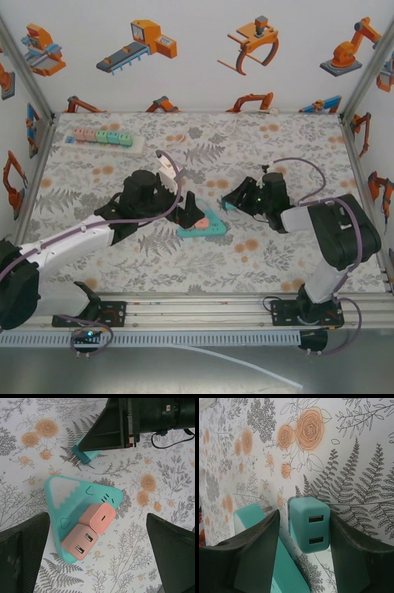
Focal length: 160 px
**Say which is nearer to the lens: the spot at x=252, y=542 or the teal plug at x=309, y=528.
[1] the teal plug at x=309, y=528
[2] the spot at x=252, y=542**
2

**Guess how far the spot at x=242, y=509 is from the lens.
[1] 48.9 centimetres
[2] 21.0 centimetres
[3] 74.5 centimetres
[4] 32.1 centimetres**
2

**Depth estimate for the spot at x=366, y=406, please.
[1] 4.1 centimetres
[2] 18.5 centimetres
[3] 11.2 centimetres
[4] 6.8 centimetres**
3

**How far does the camera sit from the spot at x=366, y=432?
[1] 53.7 centimetres
[2] 24.8 centimetres
[3] 116.2 centimetres
[4] 11.4 centimetres**
4

**Say which is more distant from the camera: the spot at x=384, y=410 or the spot at x=344, y=519.
[1] the spot at x=344, y=519
[2] the spot at x=384, y=410**
1

